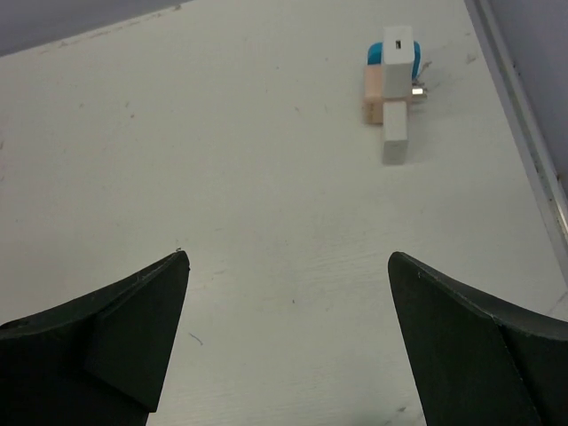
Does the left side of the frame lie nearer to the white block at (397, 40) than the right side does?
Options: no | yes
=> no
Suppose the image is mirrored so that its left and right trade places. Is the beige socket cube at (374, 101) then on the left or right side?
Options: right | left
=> left
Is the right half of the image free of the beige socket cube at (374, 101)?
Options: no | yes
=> no
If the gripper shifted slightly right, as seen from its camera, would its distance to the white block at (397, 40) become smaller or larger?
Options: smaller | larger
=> smaller
